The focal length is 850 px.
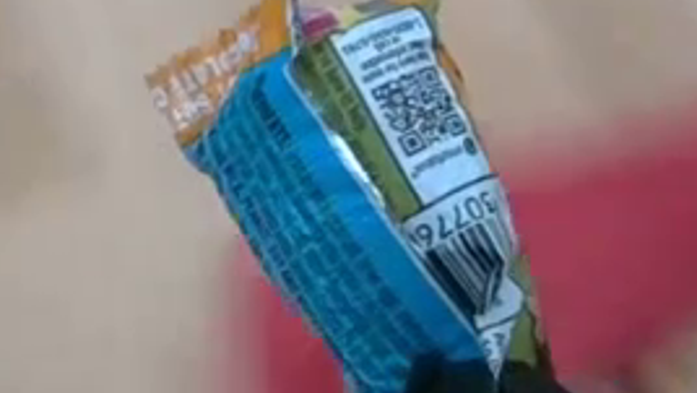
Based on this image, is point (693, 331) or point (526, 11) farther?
point (526, 11)

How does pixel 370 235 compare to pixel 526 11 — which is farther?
pixel 526 11

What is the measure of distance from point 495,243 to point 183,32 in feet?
0.564

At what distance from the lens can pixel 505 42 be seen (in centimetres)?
26.8

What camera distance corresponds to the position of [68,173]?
237 millimetres

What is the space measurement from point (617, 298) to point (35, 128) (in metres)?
0.170

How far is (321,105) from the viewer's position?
0.110 meters

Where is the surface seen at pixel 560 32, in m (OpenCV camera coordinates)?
(0.069, -0.053, 0.272)

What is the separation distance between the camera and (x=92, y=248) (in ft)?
0.749

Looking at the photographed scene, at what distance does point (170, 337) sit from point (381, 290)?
12.8cm

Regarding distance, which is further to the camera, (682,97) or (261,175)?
(682,97)

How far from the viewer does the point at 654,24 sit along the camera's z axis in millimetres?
277

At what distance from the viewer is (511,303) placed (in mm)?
108

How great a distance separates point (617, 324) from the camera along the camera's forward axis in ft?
0.757

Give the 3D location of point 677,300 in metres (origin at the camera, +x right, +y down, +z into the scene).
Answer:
(0.095, 0.030, 0.235)

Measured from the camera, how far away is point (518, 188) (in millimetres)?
247

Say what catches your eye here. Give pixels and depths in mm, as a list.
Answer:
- blue-wrapped granola bar [341,193]: 107 mm

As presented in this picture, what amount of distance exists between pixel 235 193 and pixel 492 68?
0.541ft
